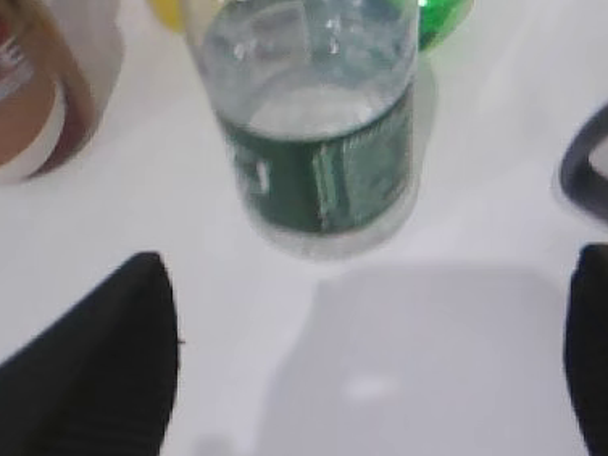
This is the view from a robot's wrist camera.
Camera-wise, pixel (x=333, y=374) or pixel (x=600, y=366), which is closer?
pixel (x=600, y=366)
Give me the range from the camera to pixel (x=518, y=298). Report lengths in centimeters. No need to be exact. Leave out the unit.
24
Tell me how far it is between pixel (x=333, y=374) and pixel (x=518, y=298). Report lengths in centimeters. No need to be exact. Leave out the unit.
6
Could you estimate how far pixel (x=329, y=327) is from the camera in centimeters? No need to be exact. Leave out the unit.
24
